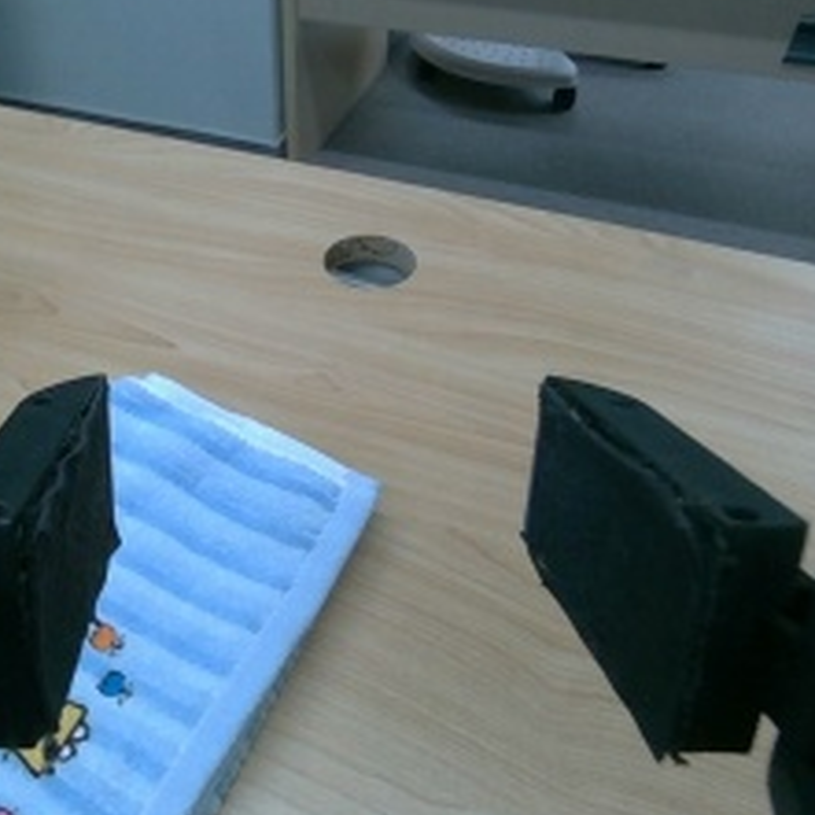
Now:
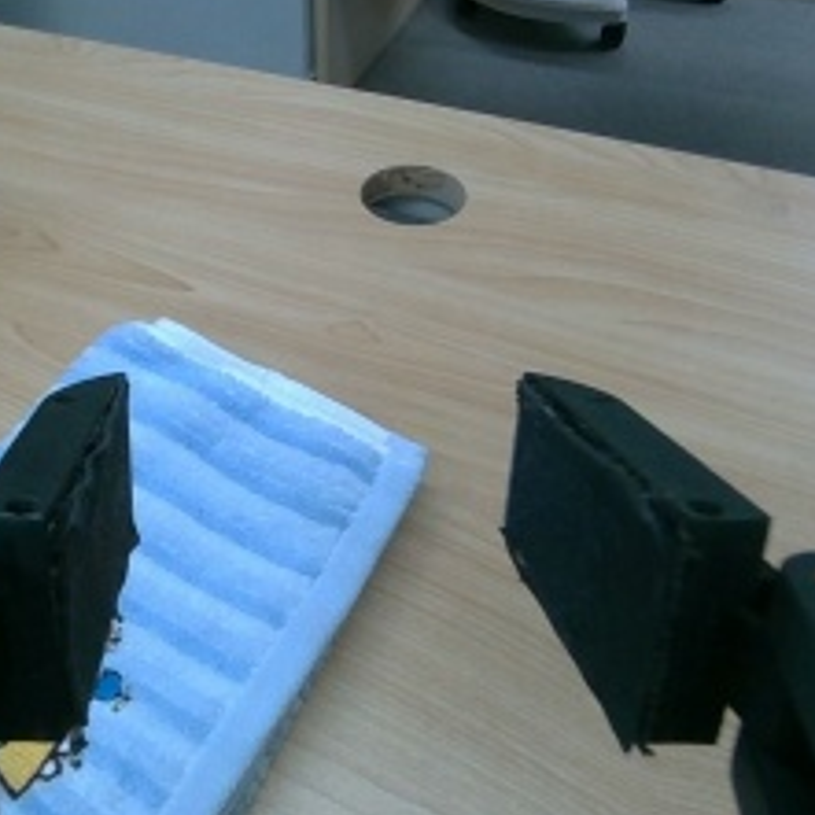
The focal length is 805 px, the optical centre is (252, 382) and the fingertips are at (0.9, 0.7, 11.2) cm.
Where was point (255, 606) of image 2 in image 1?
[236, 615]
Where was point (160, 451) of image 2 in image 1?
[153, 488]
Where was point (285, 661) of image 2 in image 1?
[261, 659]
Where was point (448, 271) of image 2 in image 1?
[399, 328]
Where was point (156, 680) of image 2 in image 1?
[154, 677]
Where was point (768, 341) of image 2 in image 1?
[671, 386]
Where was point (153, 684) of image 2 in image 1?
[151, 680]
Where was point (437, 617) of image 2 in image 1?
[389, 623]
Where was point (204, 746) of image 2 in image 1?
[195, 729]
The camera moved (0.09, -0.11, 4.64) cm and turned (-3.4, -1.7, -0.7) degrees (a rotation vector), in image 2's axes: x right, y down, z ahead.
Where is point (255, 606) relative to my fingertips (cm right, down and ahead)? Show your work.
Same point in image 1: (236, 615)
Lens distortion: small
Corrected for the turn = (236, 615) rotated by (3.4, 1.7, 0.7) degrees = (257, 564)
Parallax in y = 564 − 606 = -42 px
Pixels from centre = 564 − 382 = 182 px
Depth = (focal length × move down − pixels from centre × move ahead) ÷ parallax = (805 × (-0.11) − 182 × 4.64) ÷ (-42) = (-88.55 − 844.48) ÷ (-42) = -933.03 ÷ (-42) = 22.2 cm
Right of the camera = (x − centre x) × depth ÷ focal length = (255 − 252) × 22.2 ÷ 805 = 0.1 cm
Down from the camera = (y − centre y) × depth ÷ focal length = (606 − 382) × 22.2 ÷ 805 = 6.2 cm
From the fingertips = (right, down, depth) − fingertips = (0.1, 6.2, 22.2) − (0.9, 0.7, 11.2) = (-0.8, 5.5, 11.0) cm
Between the fingers? no
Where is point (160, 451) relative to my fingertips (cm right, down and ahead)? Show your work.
Same point in image 1: (153, 488)
Lens distortion: small
Corrected for the turn = (153, 488) rotated by (3.4, 1.7, 0.7) degrees = (177, 438)
Parallax in x = 177 − 160 = 17 px
Pixels from centre = 177 − 252 = -75 px
Depth = (focal length × move right − pixels from centre × move ahead) ÷ parallax = (805 × 0.09 − (-75) × 4.64) ÷ 17 = (72.45 − (-348)) ÷ 17 = 420.45 ÷ 17 = 24.7 cm
Right of the camera = (x − centre x) × depth ÷ focal length = (160 − 252) × 24.7 ÷ 805 = -2.8 cm
Down from the camera = (y − centre y) × depth ÷ focal length = (451 − 382) × 24.7 ÷ 805 = 2.1 cm
From the fingertips = (right, down, depth) − fingertips = (-2.8, 2.1, 24.7) − (0.9, 0.7, 11.2) = (-3.7, 1.4, 13.5) cm
Between the fingers? no
